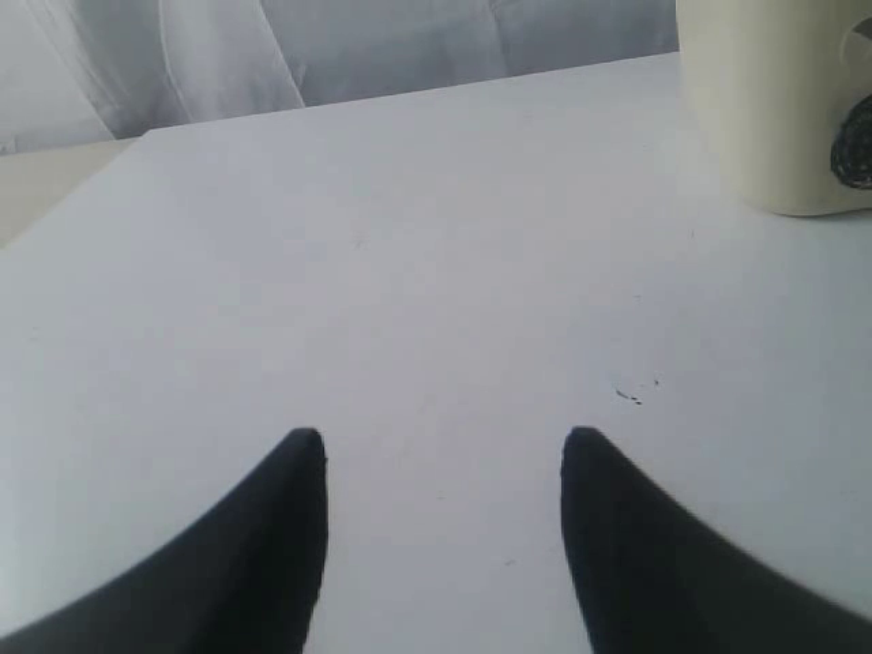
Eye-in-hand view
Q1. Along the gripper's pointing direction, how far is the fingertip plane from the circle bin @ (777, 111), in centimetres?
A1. about 27 centimetres

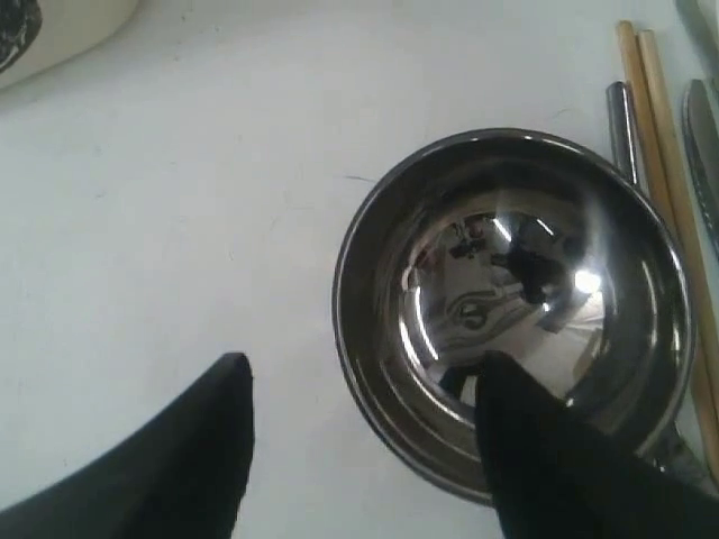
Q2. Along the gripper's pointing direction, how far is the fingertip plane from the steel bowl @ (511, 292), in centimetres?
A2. about 8 centimetres

